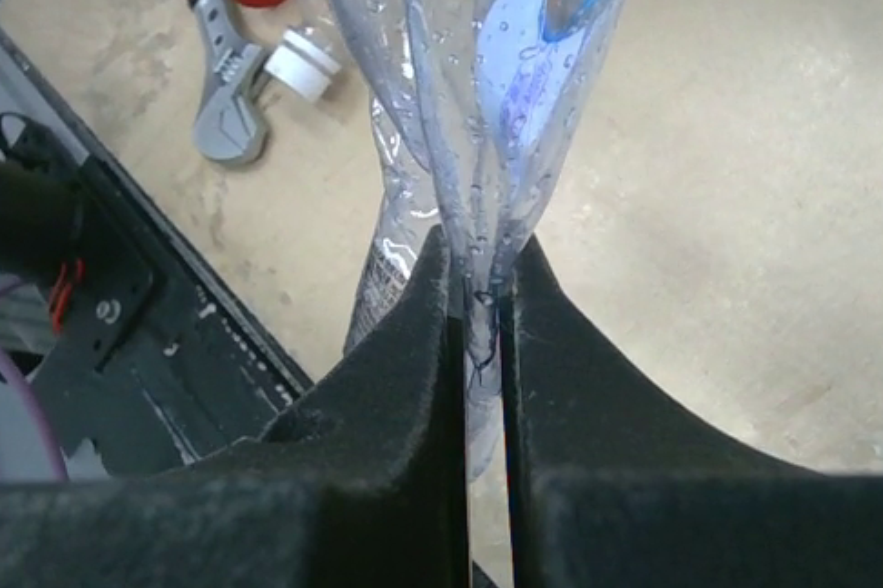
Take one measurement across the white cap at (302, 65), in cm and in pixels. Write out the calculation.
Physical span ≈ 3.2 cm
Edges: (278, 48), (328, 84)
Apparent span = √((328 − 278)² + (84 − 48)²) = 62 px
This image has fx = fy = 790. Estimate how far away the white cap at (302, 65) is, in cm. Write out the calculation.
Depth = focal length × physical span / apparent span = 790 × 3.2 / 62 = 40.8 cm
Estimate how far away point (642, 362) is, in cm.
31.0
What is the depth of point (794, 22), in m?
0.338
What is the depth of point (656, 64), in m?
0.359
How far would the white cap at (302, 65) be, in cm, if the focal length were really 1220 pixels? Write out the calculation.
Depth = focal length × physical span / apparent span = 1220 × 3.2 / 62 = 63.0 cm
